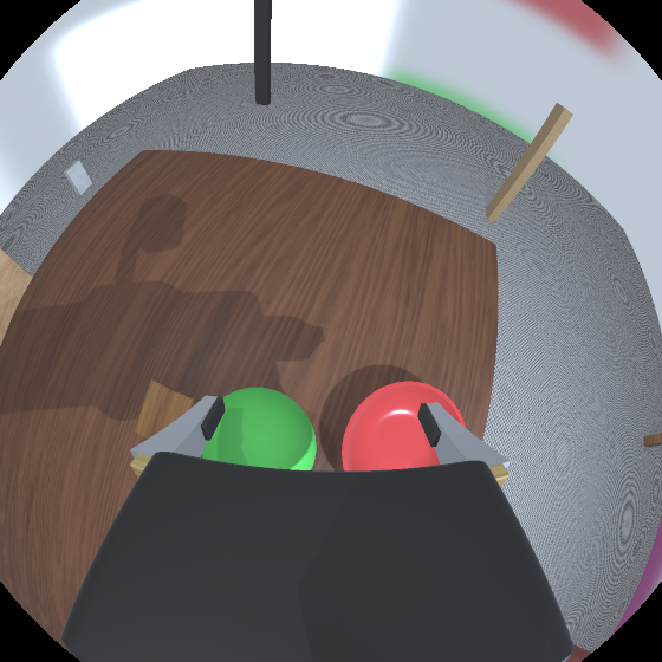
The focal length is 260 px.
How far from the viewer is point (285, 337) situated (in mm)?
194

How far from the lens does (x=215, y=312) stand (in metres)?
0.195

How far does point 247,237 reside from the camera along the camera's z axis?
0.226 metres

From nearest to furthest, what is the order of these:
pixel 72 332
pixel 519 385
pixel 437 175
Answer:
pixel 72 332 → pixel 519 385 → pixel 437 175

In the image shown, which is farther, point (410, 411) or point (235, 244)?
point (235, 244)

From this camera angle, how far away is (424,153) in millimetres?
1475

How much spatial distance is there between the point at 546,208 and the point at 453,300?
2469mm

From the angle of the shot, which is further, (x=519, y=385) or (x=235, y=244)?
(x=519, y=385)

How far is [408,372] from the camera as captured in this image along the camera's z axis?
0.194 m

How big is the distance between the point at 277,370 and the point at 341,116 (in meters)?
2.250

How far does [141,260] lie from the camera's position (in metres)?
0.206

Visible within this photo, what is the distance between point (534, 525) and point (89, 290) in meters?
1.552

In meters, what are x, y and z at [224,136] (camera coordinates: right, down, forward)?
(-0.747, -1.358, 1.335)

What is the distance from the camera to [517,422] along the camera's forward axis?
829mm

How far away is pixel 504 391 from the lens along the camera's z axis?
2.864 ft

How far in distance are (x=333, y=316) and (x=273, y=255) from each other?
0.079 m

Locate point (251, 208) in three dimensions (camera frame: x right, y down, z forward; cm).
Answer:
(-8.4, -12.8, 24.1)

